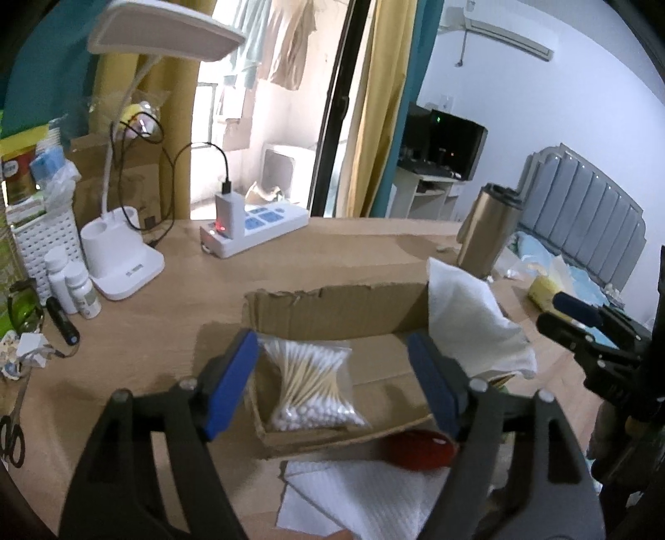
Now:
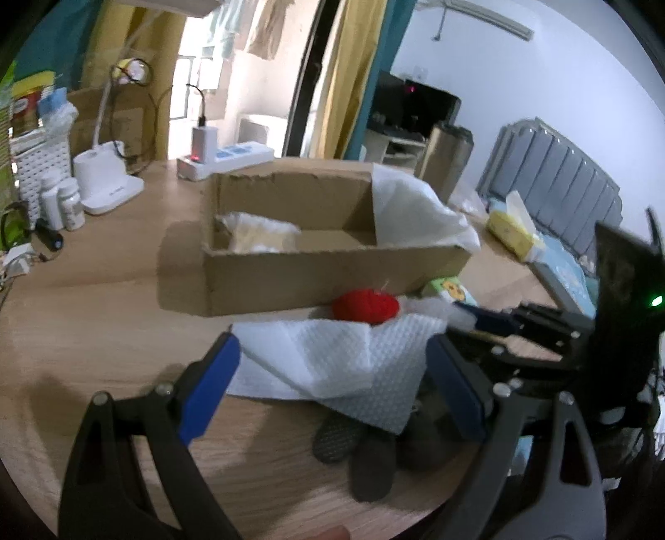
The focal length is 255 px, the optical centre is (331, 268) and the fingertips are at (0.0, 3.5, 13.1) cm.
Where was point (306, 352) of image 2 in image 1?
[361, 504]
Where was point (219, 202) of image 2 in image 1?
[258, 319]
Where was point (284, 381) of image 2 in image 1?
[336, 523]
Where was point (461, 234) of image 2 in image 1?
[521, 354]
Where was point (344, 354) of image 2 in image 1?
[397, 512]
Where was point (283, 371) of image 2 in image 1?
[335, 516]
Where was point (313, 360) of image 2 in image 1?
[367, 512]
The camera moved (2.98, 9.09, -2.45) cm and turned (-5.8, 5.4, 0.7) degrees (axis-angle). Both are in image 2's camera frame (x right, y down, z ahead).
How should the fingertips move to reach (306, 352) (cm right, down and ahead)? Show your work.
In image 1: (361, 504)
Lens distortion: too large to triangulate
Depth ≈ 15.9 cm
Right of the camera ≈ -1.6 cm
Down from the camera ≈ 5.5 cm
From the fingertips = (right, down, depth) − fingertips = (-1.6, 5.5, 15.9) − (0.0, 3.5, 13.1) = (-1.6, 2.0, 2.8) cm
Would closing now pinch that exact spot? no
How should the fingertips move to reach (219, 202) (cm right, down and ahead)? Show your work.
In image 1: (258, 319)
Lens distortion: too large to triangulate
Depth ≈ 23.0 cm
Right of the camera ≈ -11.1 cm
Down from the camera ≈ -6.6 cm
From the fingertips = (right, down, depth) − fingertips = (-11.1, -6.6, 23.0) − (0.0, 3.5, 13.1) = (-11.1, -10.1, 9.9) cm
Would closing now pinch that exact spot? no
